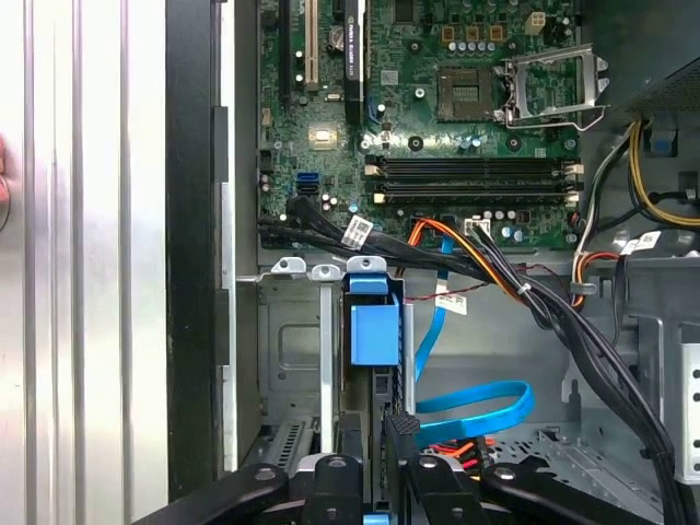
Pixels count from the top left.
What is the depth value of pixel (675, 286)?
a. 47.6 cm b. 23.3 cm
Answer: b. 23.3 cm
Tell me how far into the scene pixel (260, 95) sits, measured from the camera.
a. 33.4 cm b. 7.5 cm c. 70.8 cm d. 15.8 cm
Answer: a. 33.4 cm
Distance of pixel (532, 492) from the lens?
a. 10.3 cm b. 4.7 cm c. 3.2 cm d. 7.0 cm
Answer: a. 10.3 cm
Tell me the distance from the viewpoint to pixel (579, 219).
a. 68.9 cm b. 32.4 cm
Answer: b. 32.4 cm
Depth estimate for pixel (466, 381), please.
a. 23.6 cm b. 34.8 cm c. 16.0 cm
Answer: b. 34.8 cm
